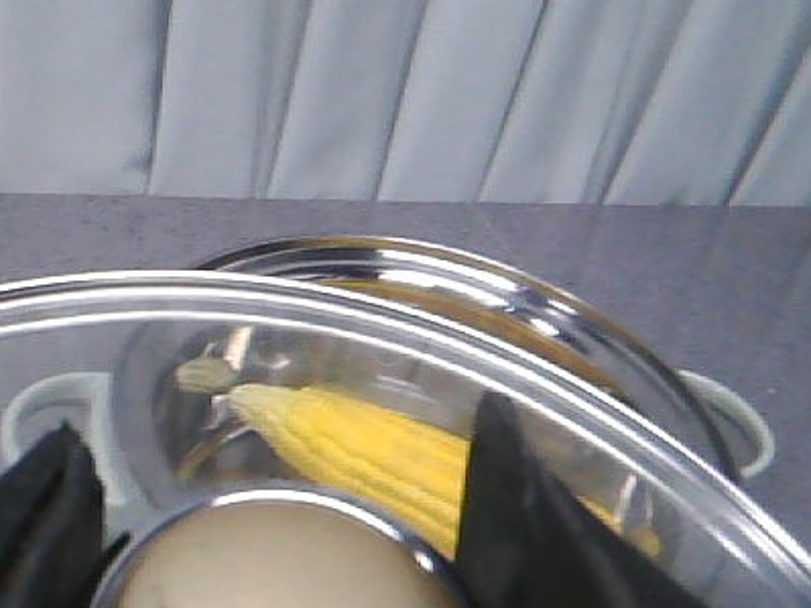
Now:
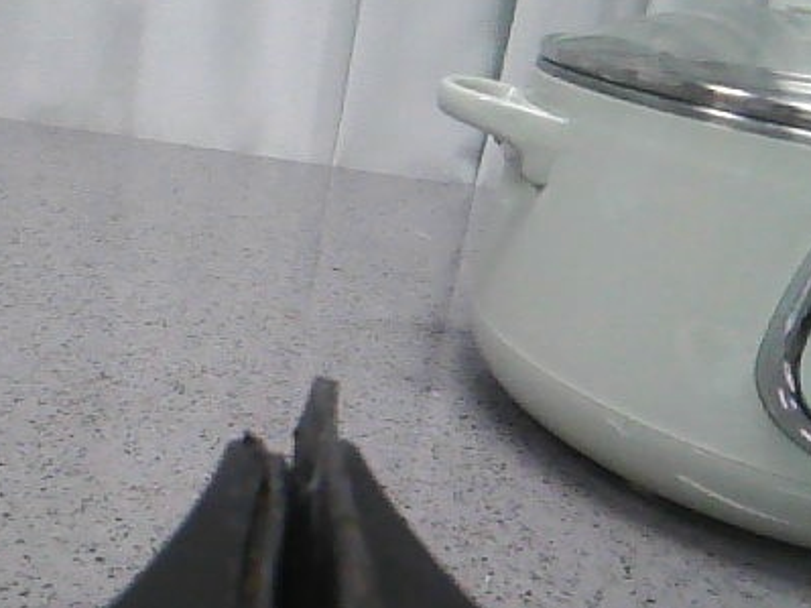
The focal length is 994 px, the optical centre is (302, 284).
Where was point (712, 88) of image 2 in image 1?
hidden
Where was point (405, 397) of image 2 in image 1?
out of view
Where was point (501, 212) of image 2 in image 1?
hidden
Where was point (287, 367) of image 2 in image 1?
out of view
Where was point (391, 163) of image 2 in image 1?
[55, 180]
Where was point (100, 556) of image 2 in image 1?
out of view
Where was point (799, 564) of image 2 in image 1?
out of view
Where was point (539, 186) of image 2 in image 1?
hidden
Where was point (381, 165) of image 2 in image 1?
[44, 183]
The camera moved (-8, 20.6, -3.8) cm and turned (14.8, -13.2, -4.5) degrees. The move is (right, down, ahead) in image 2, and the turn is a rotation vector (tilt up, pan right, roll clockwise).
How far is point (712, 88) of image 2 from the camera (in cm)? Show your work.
Same point in image 1: hidden, so can't triangulate
Estimated depth ≈ 29.8 cm
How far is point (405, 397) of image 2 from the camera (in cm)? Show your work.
Same point in image 1: out of view, so can't triangulate
Estimated depth ≈ 39.5 cm
